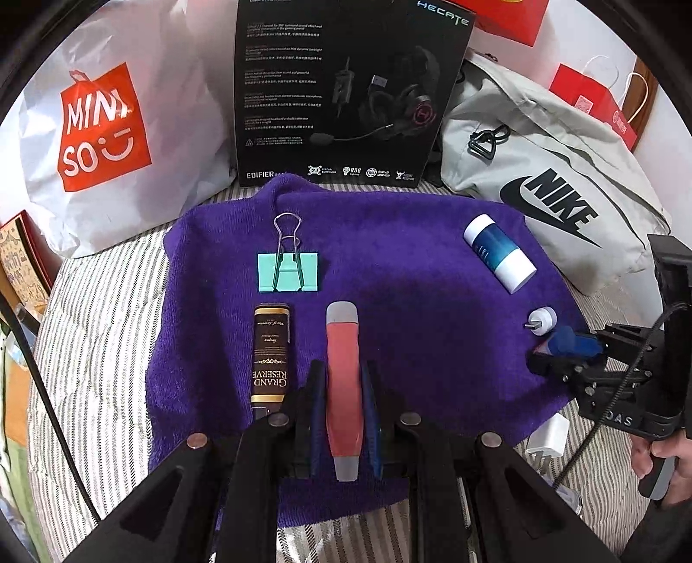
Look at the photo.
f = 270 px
[INFO] the surface at (232, 308) camera distance (centimetres): 17
[INFO] more remote of the surface at (246, 404) and the surface at (401, 226): surface at (401, 226)
[INFO] the surface at (300, 425) observed depth (centimetres): 8
[INFO] front-most of the surface at (558, 309), the surface at (417, 393): surface at (417, 393)
[INFO] depth of the surface at (135, 322) (centimetres): 16
[INFO] dist the surface at (401, 226) to the surface at (558, 309) (centimetres): 18
[INFO] dist the surface at (300, 425) to the surface at (135, 322) (centimetres): 17
